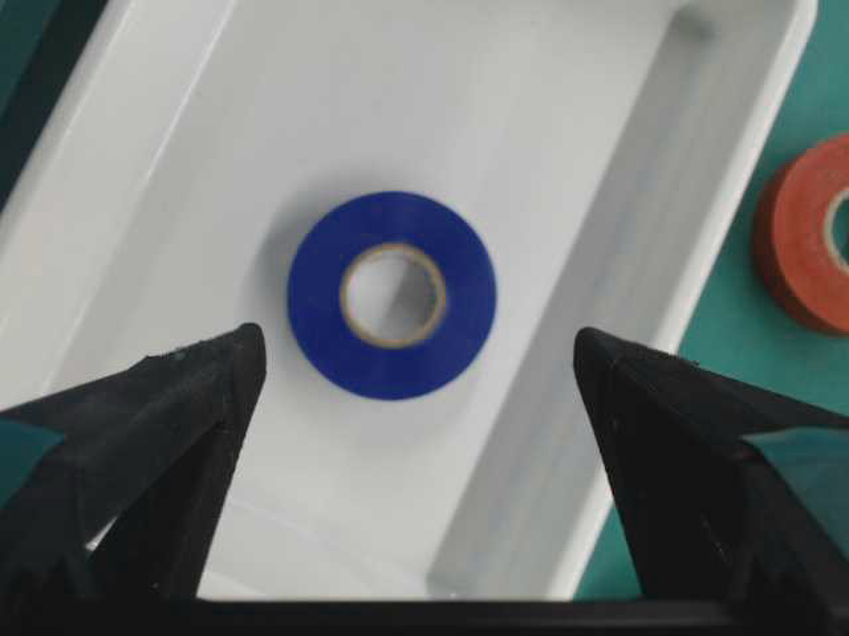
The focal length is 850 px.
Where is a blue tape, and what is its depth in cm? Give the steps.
Position in the image: (366, 221)
Edges: (288, 296), (495, 296)
Span in pixels = 495 − 288 = 207 px
Physical span ≈ 7.3 cm
Distance = focal length × physical span ÷ span in pixels = 850 × 7.3 ÷ 207 = 30.0 cm
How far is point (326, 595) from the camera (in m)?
0.31
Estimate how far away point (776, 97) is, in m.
0.29
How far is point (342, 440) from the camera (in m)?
0.31
